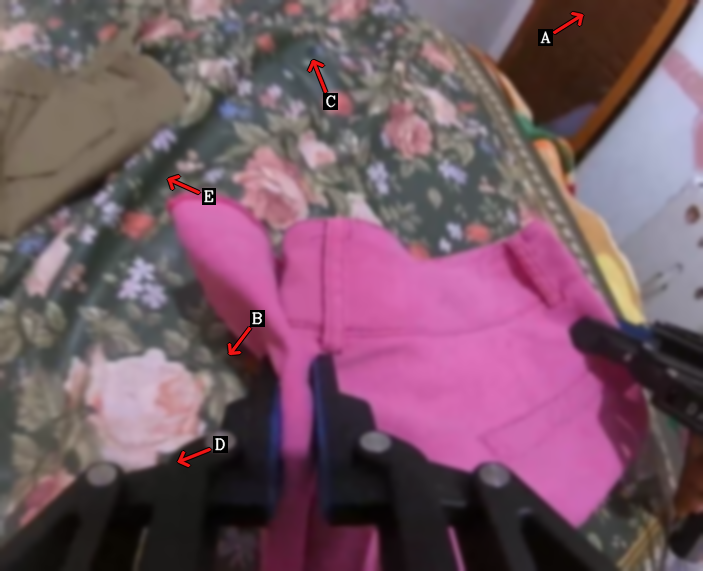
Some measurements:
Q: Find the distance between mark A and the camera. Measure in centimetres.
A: 142.1 centimetres
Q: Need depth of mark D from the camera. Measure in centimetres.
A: 6.7 centimetres
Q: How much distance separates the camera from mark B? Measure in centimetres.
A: 16.2 centimetres
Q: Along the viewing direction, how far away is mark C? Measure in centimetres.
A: 30.9 centimetres
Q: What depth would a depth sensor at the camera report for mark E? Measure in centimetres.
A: 21.9 centimetres
